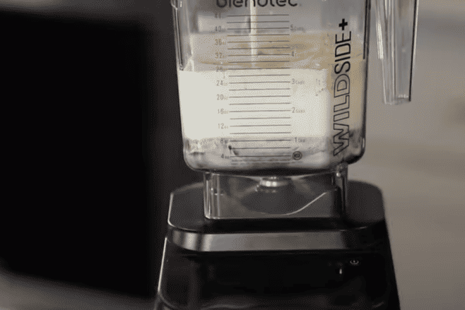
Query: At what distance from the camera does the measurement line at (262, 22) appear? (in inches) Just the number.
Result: 28.5
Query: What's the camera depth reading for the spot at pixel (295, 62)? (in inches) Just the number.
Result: 28.8
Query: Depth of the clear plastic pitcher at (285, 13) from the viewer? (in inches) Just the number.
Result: 28.5
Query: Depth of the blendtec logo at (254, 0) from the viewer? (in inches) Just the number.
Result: 28.4
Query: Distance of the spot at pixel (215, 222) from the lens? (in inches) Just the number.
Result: 30.1
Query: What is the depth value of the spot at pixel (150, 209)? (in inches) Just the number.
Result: 33.9
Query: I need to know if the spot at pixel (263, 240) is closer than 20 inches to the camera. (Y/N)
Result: N.
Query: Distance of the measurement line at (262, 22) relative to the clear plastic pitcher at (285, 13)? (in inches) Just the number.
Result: 0.6
